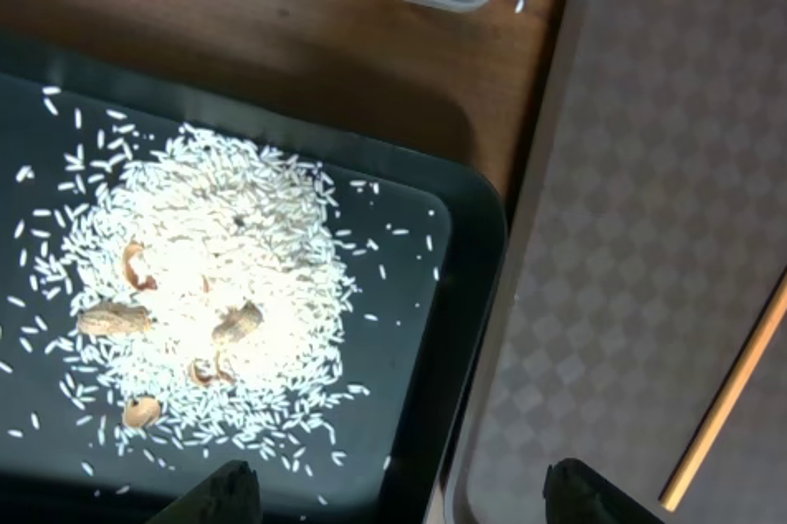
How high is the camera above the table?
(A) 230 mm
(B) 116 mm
A
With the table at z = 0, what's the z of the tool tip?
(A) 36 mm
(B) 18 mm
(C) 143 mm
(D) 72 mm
C
